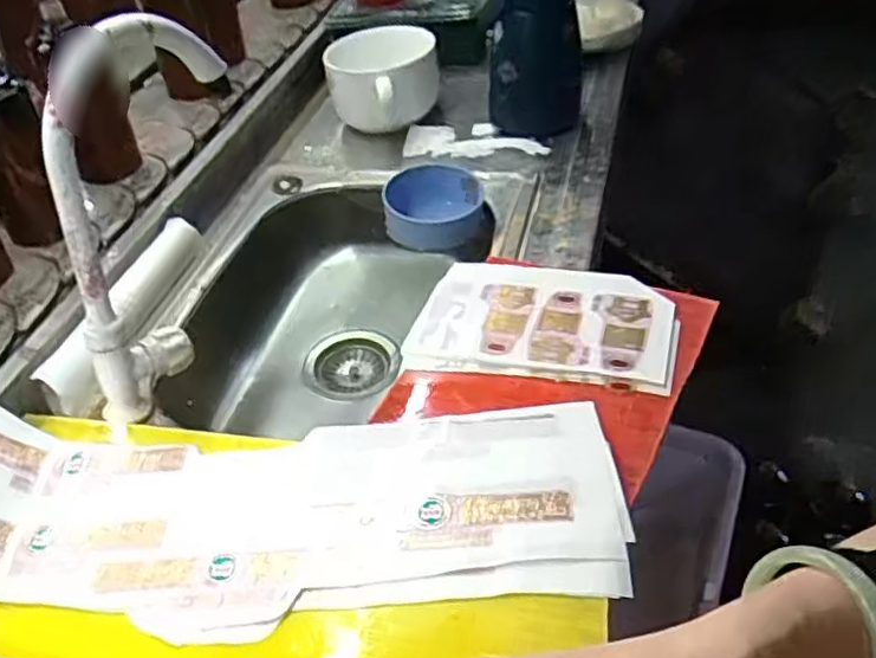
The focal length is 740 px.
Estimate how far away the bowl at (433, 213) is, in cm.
84.0
